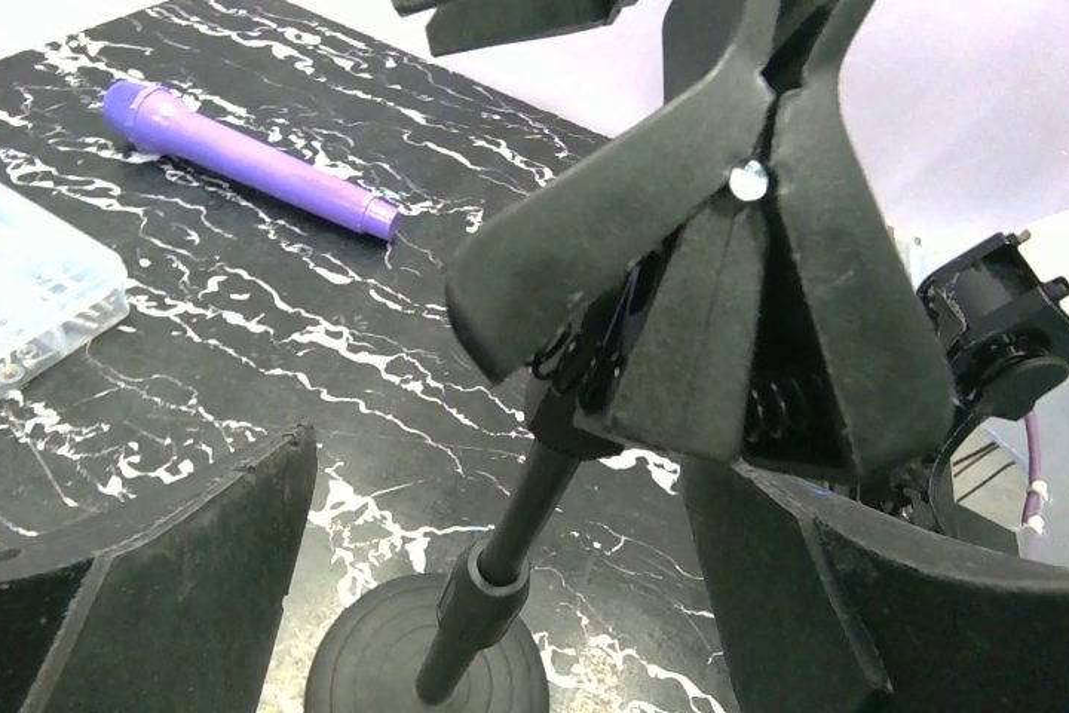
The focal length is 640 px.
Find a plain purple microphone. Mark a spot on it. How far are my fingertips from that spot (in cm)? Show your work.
Where the fingertips would meet: pixel (496, 439), depth ≈ 14.9 cm
Plain purple microphone: pixel (149, 115), depth ≈ 46.5 cm
Ahead = object depth - fingertip depth = 46.5 - 14.9 = 31.6 cm
Right of the fingertips ≈ -25.9 cm
Down from the fingertips ≈ -19.9 cm
Distance = √(ahead² + right² + down²) = √(31.6² + (-25.9)² + (-19.9)²) = 45.4 cm
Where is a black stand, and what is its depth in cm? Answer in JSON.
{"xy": [385, 667], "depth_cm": 28.8}
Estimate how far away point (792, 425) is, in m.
0.068
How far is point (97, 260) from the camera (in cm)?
36.0
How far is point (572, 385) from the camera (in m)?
0.075
